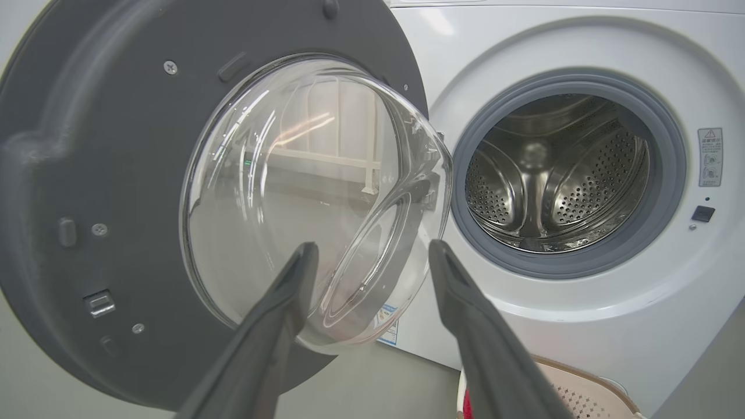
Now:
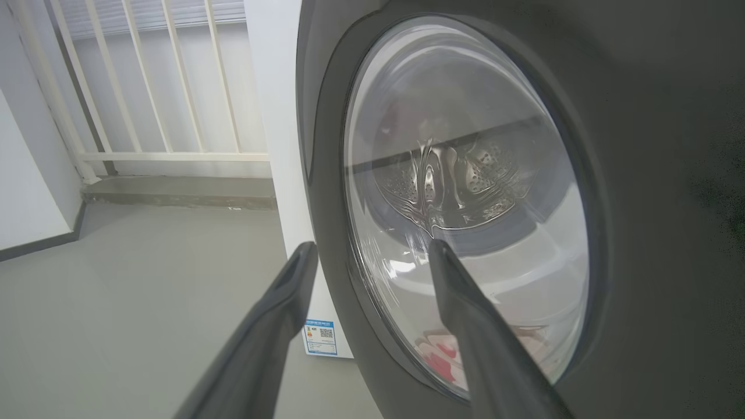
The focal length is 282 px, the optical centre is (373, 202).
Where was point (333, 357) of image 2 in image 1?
[391, 350]
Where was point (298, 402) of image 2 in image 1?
[355, 380]
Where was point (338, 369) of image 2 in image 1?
[394, 362]
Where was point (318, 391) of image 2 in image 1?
[374, 375]
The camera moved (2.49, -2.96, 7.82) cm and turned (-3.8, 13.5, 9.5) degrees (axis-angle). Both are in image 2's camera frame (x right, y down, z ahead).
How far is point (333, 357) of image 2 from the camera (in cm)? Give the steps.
In image 1: (391, 350)
Lens distortion: small
Without the rotation = (391, 350) rotated by (3.8, -13.5, -9.5) degrees = (347, 328)
Parallax in y = 328 - 357 = -29 px
Pixels from centre = 328 - 202 = 126 px
Depth = (focal length * move down - pixels from centre * move ahead) / parallax = (282 * (-2.96) - 126 * 7.82) / (-29) = (-834.72 - 985.32) / (-29) = -1820.04 / (-29) = 62.8 cm
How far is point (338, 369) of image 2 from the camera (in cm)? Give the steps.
In image 1: (394, 362)
Lens distortion: small
Without the rotation = (394, 362) rotated by (3.8, -13.5, -9.5) degrees = (352, 338)
Parallax in y = 338 - 369 = -31 px
Pixels from centre = 338 - 202 = 136 px
Depth = (focal length * move down - pixels from centre * move ahead) / parallax = (282 * (-2.96) - 136 * 7.82) / (-31) = (-834.72 - 1063.52) / (-31) = -1898.24 / (-31) = 61.2 cm
